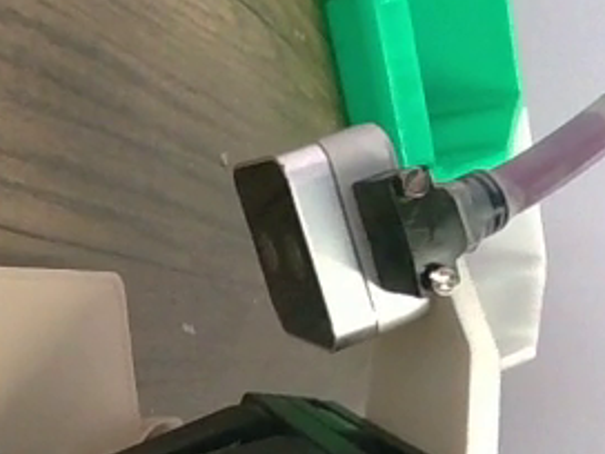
Could you estimate how far the point at (103,143) is from the camera?
(A) 12 cm
(B) 26 cm
(B)
Is the camera more than 8.9 cm away from the point at (18,232)?
(A) Yes
(B) No
(A)
Quick check: how far is the point at (101,252) from the point at (292,357)?
(A) 7 cm
(B) 62 cm
(C) 15 cm
(D) 30 cm
(C)
At what distance from the camera does the point at (101,252) appear?
(A) 6 cm
(B) 3 cm
(C) 13 cm
(D) 25 cm
(D)
Determine the distance from the point at (352,34) to the point at (18,232).
(A) 30 cm
(B) 10 cm
(C) 17 cm
(A)
Work out how far the point at (383,179) is from the camera's viewpoint.
(A) 16 cm
(B) 31 cm
(A)
